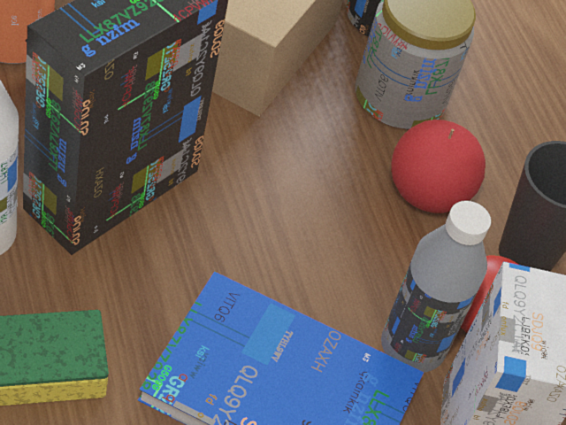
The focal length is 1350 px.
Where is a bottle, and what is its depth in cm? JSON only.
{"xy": [438, 289], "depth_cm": 99.5}
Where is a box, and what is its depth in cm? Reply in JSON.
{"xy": [114, 109], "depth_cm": 99.3}
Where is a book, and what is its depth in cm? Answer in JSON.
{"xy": [271, 367], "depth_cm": 104.3}
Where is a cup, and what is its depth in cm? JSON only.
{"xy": [537, 213], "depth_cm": 109.0}
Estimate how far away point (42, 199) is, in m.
1.082
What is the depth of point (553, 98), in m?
1.303
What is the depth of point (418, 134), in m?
1.150
